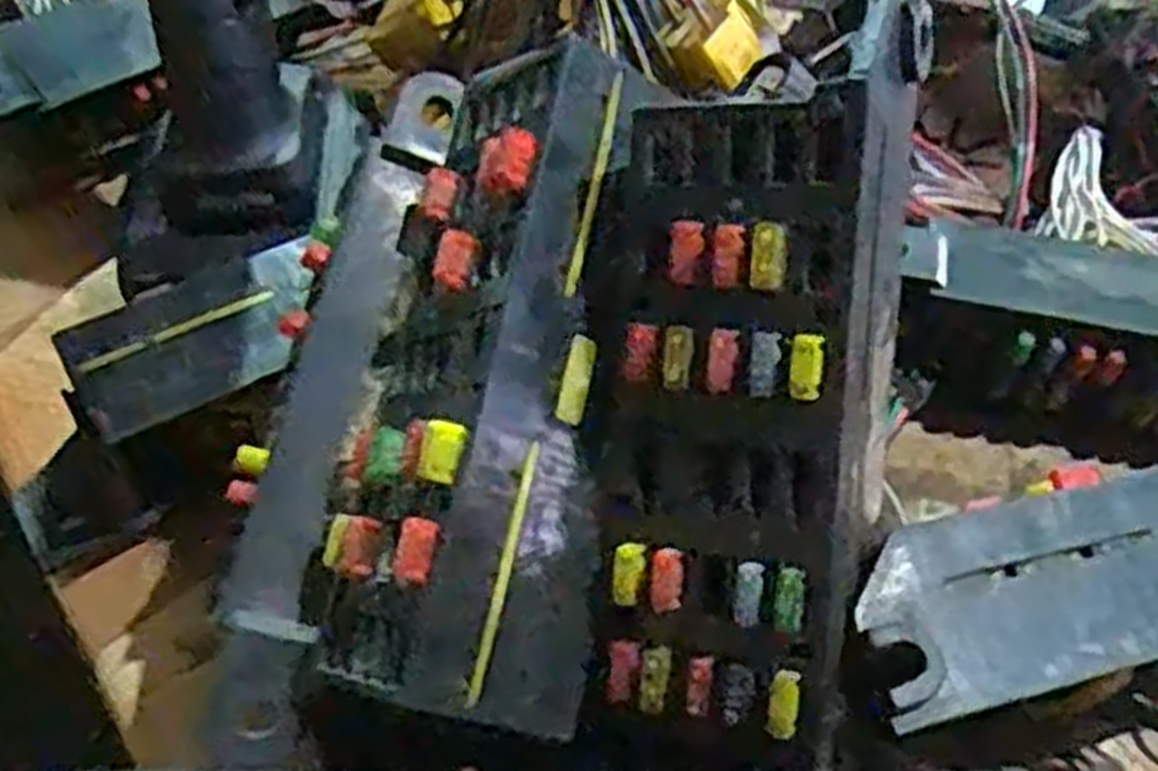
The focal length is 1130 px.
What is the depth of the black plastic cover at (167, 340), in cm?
28.8
